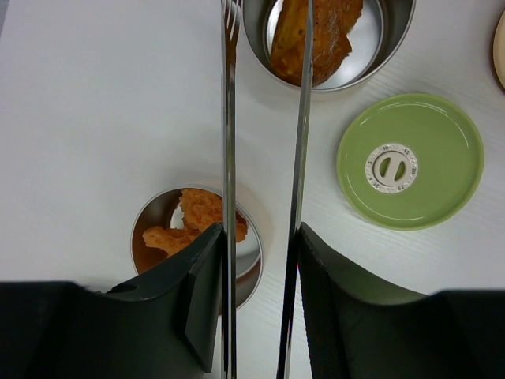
Input: If you pull the green lid toward the centre of the photo, on which side of it are you, left or right?
1) left
2) right
Output: 1
Input: Is the statement 'the green lid is to the left of the gripper, as the camera sees it' false or true?
1) false
2) true
Output: 1
